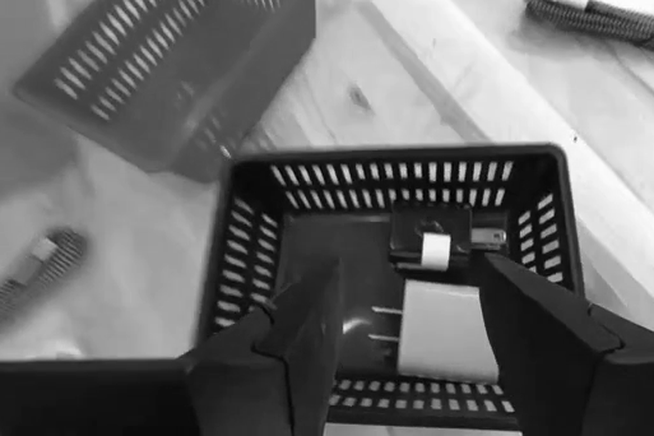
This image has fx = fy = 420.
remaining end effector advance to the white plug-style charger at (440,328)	6 cm
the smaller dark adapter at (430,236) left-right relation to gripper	Right
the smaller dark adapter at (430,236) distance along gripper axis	8 cm
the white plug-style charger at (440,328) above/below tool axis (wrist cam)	Down 6 cm
